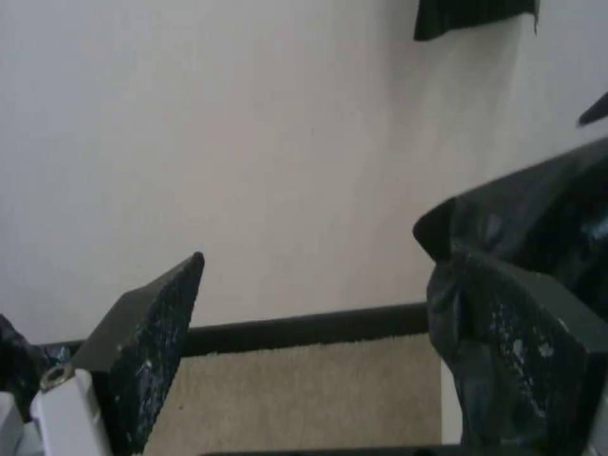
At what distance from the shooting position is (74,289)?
63.9cm

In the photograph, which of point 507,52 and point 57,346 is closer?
point 507,52

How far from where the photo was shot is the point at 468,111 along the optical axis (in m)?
0.504

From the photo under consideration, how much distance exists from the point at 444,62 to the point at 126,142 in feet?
1.769

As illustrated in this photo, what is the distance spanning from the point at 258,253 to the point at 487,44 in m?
0.464

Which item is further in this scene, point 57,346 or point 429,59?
point 57,346

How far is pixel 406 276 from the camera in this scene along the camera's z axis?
0.606m

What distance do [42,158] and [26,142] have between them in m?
0.031

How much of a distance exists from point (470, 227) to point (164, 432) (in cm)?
54.4

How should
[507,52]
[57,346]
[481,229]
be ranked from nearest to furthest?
[481,229] < [507,52] < [57,346]

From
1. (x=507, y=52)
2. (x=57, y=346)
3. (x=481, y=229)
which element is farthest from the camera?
(x=57, y=346)

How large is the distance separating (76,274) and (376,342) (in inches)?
24.54

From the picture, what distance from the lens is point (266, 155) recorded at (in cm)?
53.7

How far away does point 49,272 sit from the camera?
0.628 m

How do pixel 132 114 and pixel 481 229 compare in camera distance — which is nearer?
pixel 481 229

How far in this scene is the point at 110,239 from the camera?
59.7 cm

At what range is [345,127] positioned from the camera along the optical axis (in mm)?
519

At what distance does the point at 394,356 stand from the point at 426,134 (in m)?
0.317

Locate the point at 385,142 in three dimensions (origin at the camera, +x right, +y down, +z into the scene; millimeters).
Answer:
(140, -114, 525)

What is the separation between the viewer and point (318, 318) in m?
0.630

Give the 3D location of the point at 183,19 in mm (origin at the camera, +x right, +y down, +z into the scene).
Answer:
(-185, -245, 472)

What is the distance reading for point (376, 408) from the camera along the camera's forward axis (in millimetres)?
525

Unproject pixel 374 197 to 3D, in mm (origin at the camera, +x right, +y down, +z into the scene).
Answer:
(128, -46, 556)
